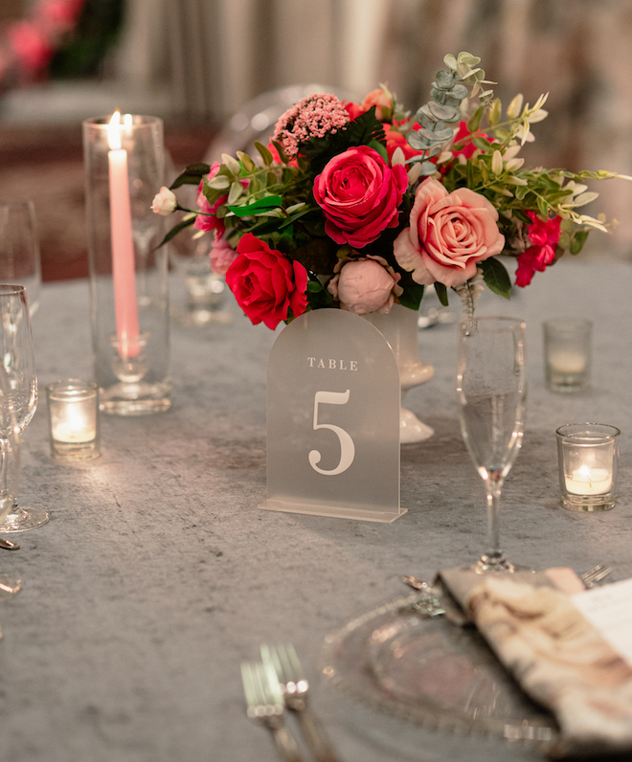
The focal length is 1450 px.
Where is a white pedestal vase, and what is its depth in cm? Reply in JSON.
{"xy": [406, 365], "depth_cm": 142.6}
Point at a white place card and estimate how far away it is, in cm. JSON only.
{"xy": [332, 420], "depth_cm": 130.0}
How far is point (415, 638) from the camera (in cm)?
106.1
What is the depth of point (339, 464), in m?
1.300
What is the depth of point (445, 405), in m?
1.588
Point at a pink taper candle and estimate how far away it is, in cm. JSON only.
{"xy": [123, 245], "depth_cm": 154.7}
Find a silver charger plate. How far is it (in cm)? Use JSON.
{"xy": [433, 678], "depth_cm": 102.0}
